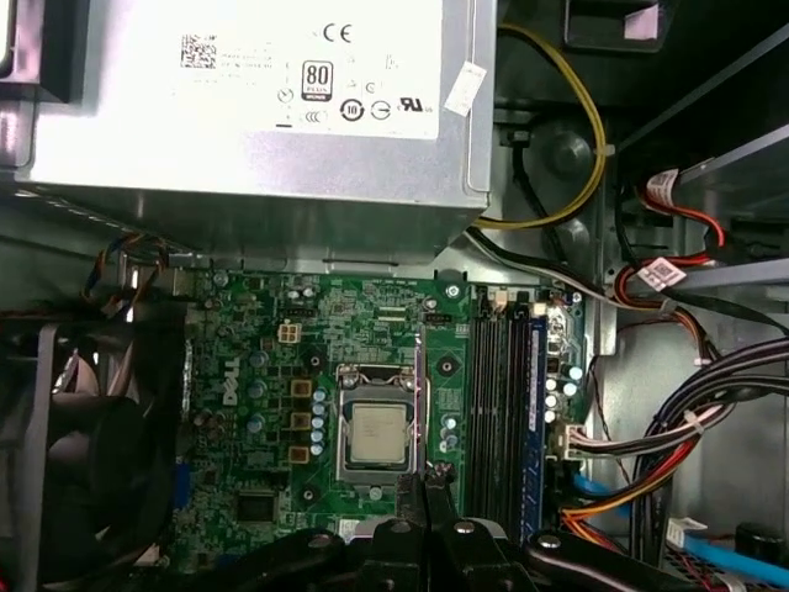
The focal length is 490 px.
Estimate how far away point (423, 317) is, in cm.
28.0
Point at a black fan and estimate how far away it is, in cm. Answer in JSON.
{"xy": [89, 480], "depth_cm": 16.0}
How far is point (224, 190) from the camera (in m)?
0.138
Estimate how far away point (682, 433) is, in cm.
22.8
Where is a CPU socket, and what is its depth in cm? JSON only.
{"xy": [376, 443], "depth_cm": 27.1}
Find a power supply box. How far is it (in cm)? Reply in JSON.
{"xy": [253, 128], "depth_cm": 13.8}
